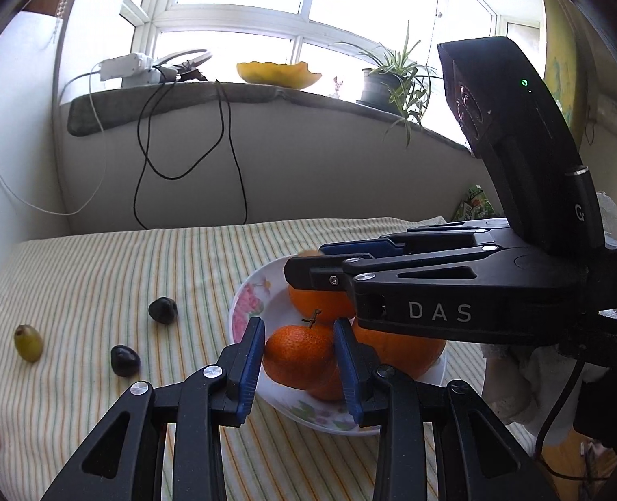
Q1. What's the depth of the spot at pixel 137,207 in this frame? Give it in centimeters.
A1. 41.5 centimeters

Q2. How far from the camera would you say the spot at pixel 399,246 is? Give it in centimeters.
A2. 14.3 centimeters

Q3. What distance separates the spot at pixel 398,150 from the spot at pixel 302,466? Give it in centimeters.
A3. 65.6 centimeters

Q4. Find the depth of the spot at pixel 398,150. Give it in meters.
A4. 0.580 meters

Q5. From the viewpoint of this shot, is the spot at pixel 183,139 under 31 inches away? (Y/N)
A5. Y

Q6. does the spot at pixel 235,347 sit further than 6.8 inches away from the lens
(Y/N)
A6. N

